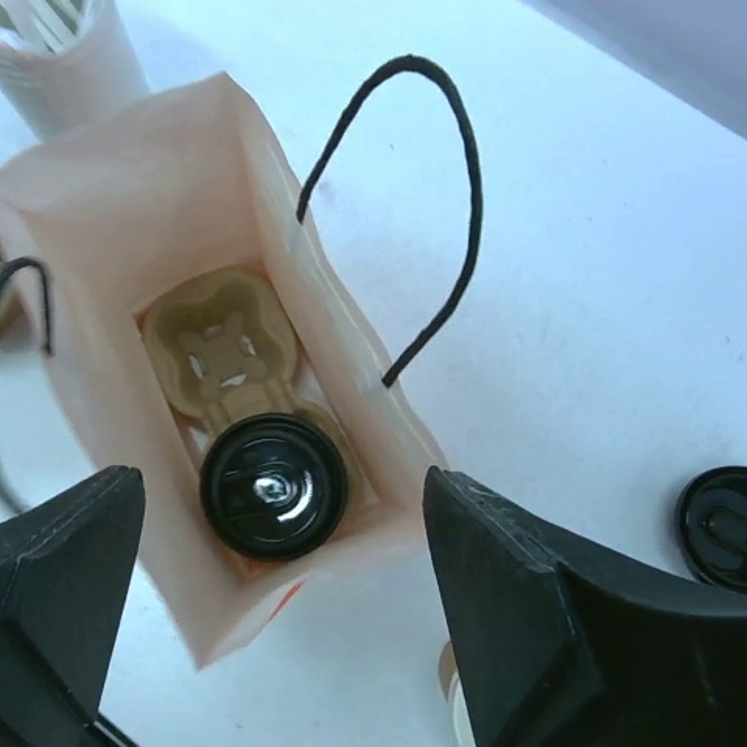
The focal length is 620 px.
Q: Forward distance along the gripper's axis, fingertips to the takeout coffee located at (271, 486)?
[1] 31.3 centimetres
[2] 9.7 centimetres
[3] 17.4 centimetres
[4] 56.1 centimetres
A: 2
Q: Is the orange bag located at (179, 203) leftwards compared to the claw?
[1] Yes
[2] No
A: 1
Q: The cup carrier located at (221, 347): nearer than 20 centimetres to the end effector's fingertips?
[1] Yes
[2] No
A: 2
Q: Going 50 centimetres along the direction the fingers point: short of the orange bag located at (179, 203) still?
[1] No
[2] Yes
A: 1
